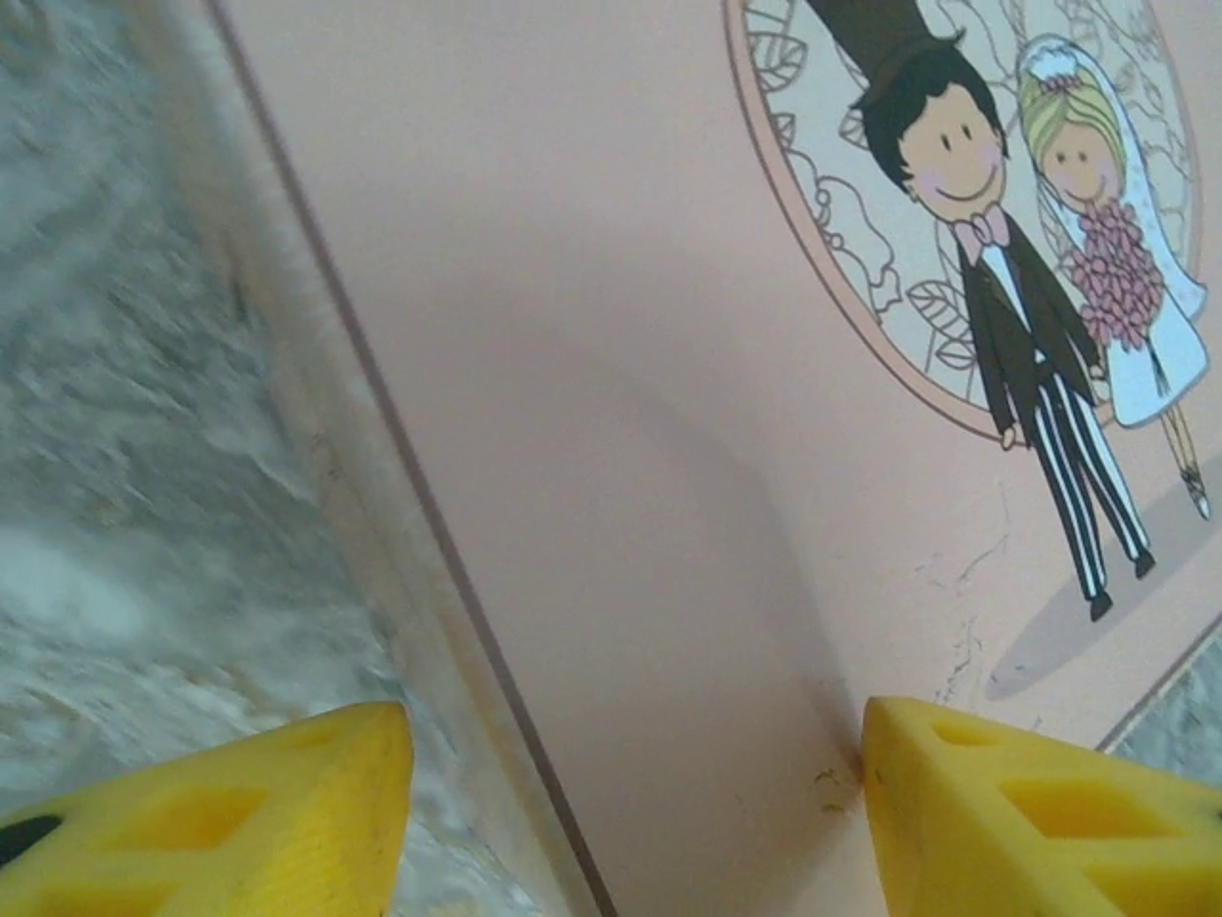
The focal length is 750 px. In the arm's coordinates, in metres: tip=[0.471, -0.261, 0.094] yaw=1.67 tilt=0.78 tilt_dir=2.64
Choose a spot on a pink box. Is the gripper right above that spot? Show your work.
Pink box: pixel (573, 383)
Where the gripper would land: (630, 741)
Error right in the image ~ -0.014 m
Error up in the image ~ 0.042 m
Image right, in the arm's axes = (cos(yaw), sin(yaw)) = (cos(1.67), sin(1.67)) = (-0.099, 0.995)
Image up, in the arm's axes = (-sin(yaw), cos(yaw)) = (-0.995, -0.099)
Move = error right * image right + error up * image up = -0.014 * (-0.099, 0.995) + 0.042 * (-0.995, -0.099) = (-0.040, -0.018) m
Target = tip + move = (0.471, -0.261) + (-0.040, -0.018) = (0.431, -0.279) m
Length of the move = sqrt((-0.040)**2 + (-0.018)**2) = 0.044 m
Lined up (within 0.02 m)? 0.044 >= 0.02, so no
